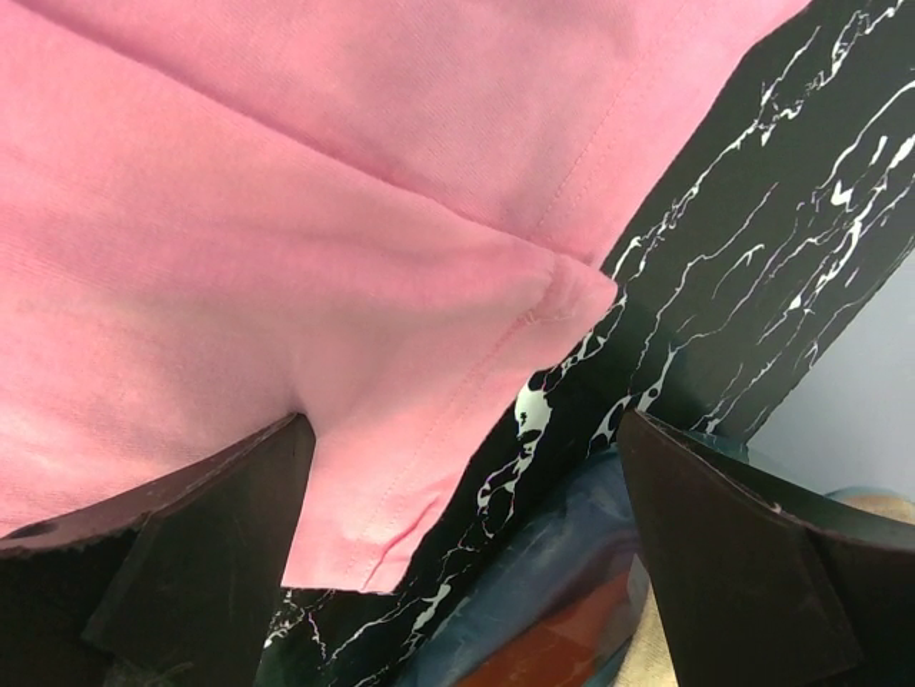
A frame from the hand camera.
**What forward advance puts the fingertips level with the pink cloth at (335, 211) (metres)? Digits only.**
0.018

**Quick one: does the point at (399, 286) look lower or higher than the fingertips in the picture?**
higher

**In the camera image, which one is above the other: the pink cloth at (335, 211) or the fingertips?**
the pink cloth at (335, 211)

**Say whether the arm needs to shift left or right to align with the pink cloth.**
left

